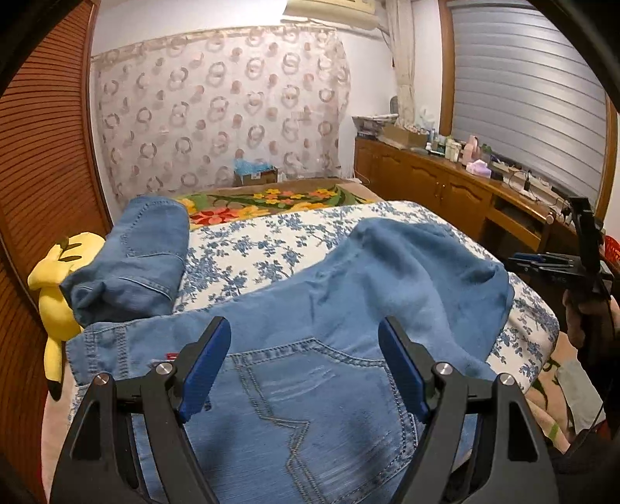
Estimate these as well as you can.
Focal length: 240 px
the wooden cabinet near x=465, y=193 depth (from camera): 47.7 inches.
dist pixel x=111, y=326 to pixel x=467, y=112: 91.4 inches.
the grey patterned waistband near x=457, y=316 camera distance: Not in this picture.
